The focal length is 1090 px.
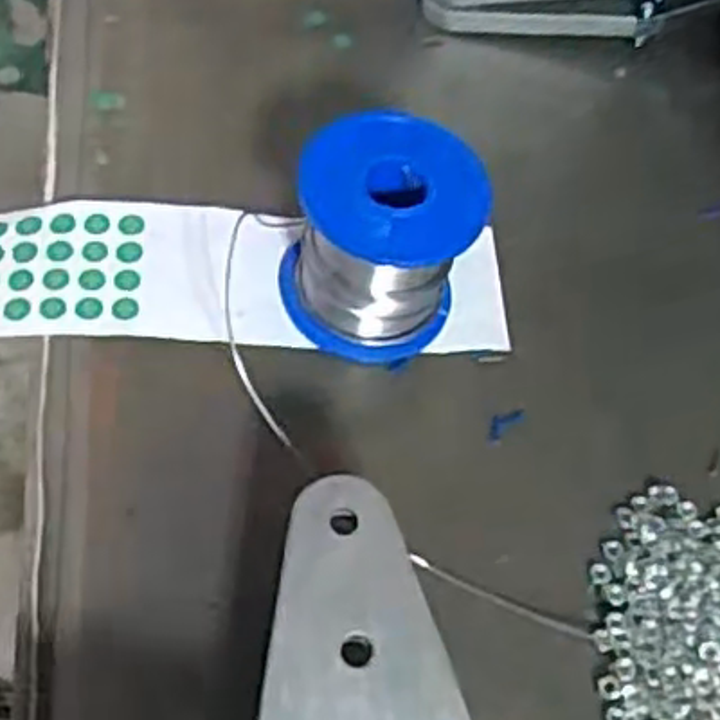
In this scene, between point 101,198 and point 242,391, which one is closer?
point 242,391

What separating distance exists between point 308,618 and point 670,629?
0.419ft

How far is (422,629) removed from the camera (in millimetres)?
305

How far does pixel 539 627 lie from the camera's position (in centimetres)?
35.6

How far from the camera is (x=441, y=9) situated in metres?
0.499

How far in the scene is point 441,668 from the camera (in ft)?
0.981

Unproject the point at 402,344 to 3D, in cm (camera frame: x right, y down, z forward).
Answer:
(1.6, -0.6, 40.6)

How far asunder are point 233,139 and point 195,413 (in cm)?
13.3

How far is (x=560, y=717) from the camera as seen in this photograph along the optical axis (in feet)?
1.125

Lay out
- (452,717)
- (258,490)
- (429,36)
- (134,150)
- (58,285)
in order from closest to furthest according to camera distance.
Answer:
(452,717) → (258,490) → (58,285) → (134,150) → (429,36)

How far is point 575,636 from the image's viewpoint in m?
0.357

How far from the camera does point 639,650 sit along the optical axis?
1.163ft

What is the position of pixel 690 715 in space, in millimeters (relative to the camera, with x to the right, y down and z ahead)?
(103, 111, 345)

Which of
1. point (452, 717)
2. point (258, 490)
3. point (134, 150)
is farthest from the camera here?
point (134, 150)

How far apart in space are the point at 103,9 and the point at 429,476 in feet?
0.859

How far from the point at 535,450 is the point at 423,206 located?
0.320 feet

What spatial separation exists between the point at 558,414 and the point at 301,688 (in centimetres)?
15.8

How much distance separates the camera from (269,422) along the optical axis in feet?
1.176

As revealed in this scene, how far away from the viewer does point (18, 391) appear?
1.267 m

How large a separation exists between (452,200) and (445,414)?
0.078m

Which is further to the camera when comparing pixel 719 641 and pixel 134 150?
pixel 134 150

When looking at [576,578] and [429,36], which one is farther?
[429,36]

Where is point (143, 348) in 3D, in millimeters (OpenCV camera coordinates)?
(-78, -4, 387)
